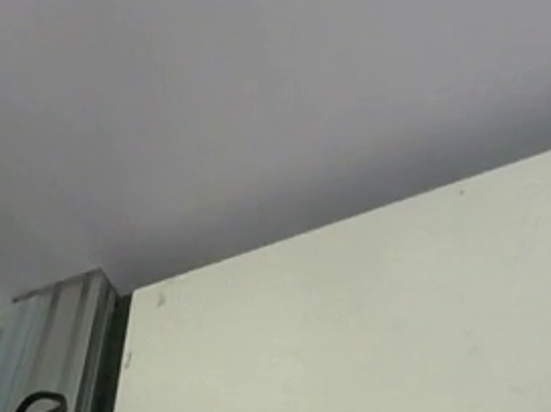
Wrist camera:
Camera-to-point (321, 104) range? [cm] Digits only. Answer: 62.3
How far away from the viewer does point (307, 1) sit? [cm] Digits only. Answer: 58.5
Could you estimate how far point (507, 305) is from the camera? [cm] Digits only. Answer: 48.8
Compute the norm of the vector from point (430, 37) to point (321, 104). [cm] Digits only. Answer: 9.0
Compute the depth of point (396, 69) in camera coordinates. [cm] Digits only. Answer: 61.3
If you stretched a string from point (69, 372) straight to point (307, 1), how long would it be? [cm] Digits only. Answer: 32.5
